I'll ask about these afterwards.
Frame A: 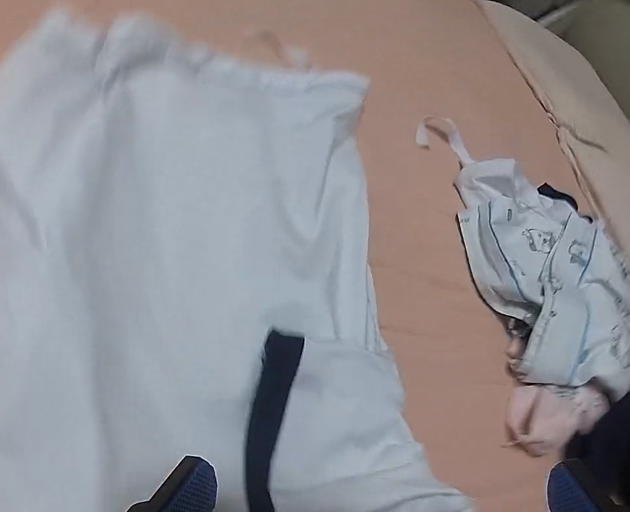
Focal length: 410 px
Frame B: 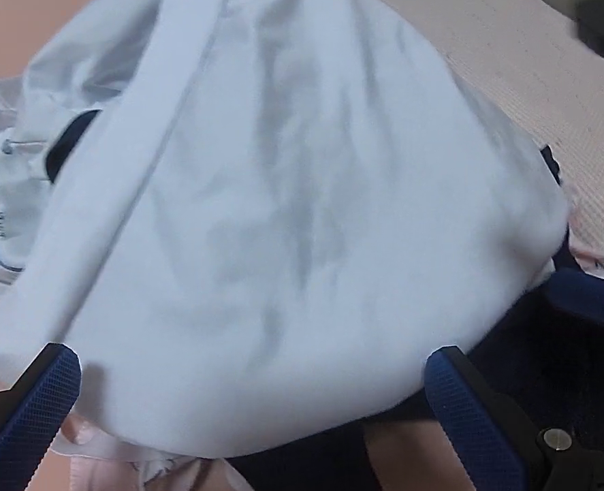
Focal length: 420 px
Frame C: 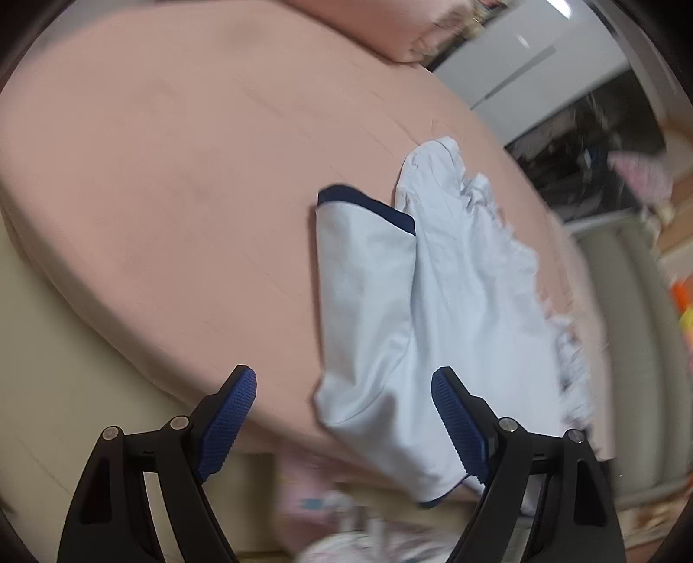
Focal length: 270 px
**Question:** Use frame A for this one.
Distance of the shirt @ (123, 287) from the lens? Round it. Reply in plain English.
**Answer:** In camera coordinates, the shirt @ (123, 287) has a depth of 19 centimeters.

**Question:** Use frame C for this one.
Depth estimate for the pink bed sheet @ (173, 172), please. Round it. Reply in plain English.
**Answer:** The z-distance from the camera to the pink bed sheet @ (173, 172) is 14 centimeters.

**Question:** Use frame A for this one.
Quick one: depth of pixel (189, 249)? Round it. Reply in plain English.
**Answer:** By my estimate, pixel (189, 249) is 23 centimeters from the camera.

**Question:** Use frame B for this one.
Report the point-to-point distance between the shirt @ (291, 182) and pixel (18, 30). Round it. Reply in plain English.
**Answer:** The shirt @ (291, 182) and pixel (18, 30) are 43 centimeters apart.

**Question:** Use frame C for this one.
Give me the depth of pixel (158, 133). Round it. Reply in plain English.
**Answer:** Pixel (158, 133) sits 14 centimeters from the camera.

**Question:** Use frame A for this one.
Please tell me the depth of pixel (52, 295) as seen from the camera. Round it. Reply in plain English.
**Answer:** Pixel (52, 295) sits 16 centimeters from the camera.

